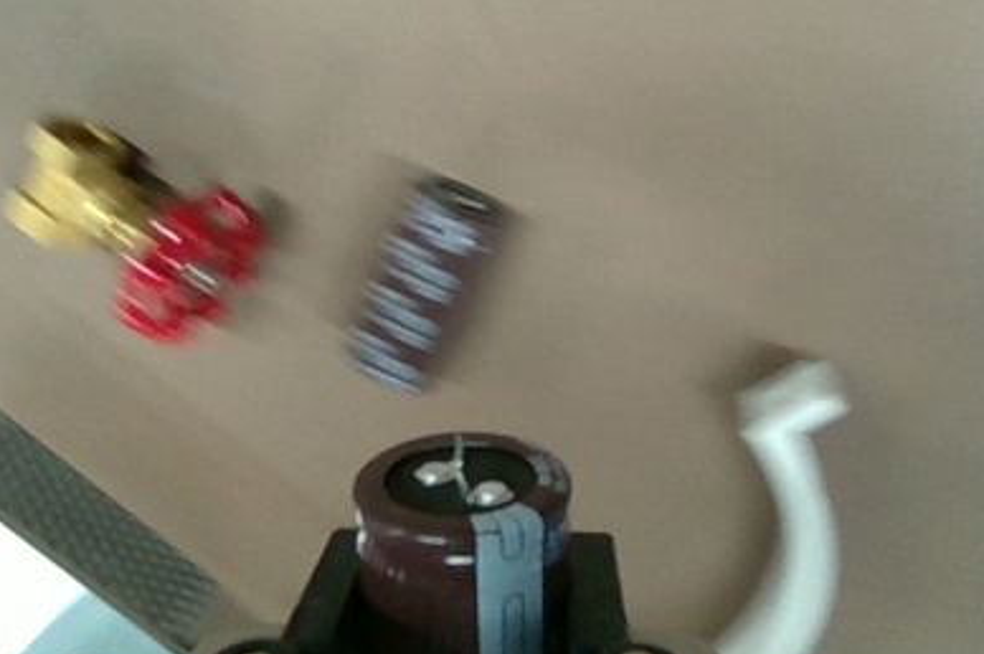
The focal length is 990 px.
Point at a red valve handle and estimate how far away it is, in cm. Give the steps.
Location: (204, 249)
Endpoints: (136, 332), (239, 200)
Apparent size = √((239 - 136)² + (332 - 200)²) = 167 px
True size ≈ 4.8 cm
Depth = focal length · true size / apparent size = 990 · 4.8 / 167 = 28.5 cm
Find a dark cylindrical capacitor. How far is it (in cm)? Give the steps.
Location: (462, 510)
Endpoints: (371, 626), (566, 626)
Apparent size = 566 - 371 = 195 px
True size ≈ 2.7 cm
Depth = focal length · true size / apparent size = 990 · 2.7 / 195 = 13.7 cm
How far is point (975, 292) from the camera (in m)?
0.301
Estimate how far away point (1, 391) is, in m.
0.347
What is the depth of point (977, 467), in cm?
31.8
